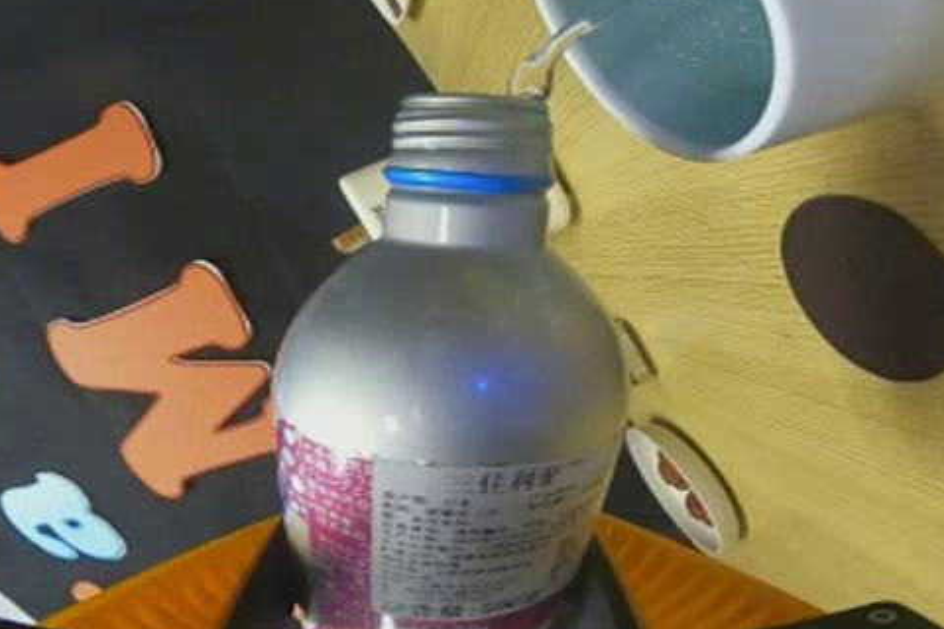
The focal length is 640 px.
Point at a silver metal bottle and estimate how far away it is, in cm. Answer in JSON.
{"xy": [449, 388], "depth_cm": 9.6}
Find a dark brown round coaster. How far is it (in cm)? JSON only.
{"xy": [870, 276], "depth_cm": 22.5}
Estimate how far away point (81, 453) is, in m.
0.90
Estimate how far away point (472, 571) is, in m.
0.10
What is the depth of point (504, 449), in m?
0.10
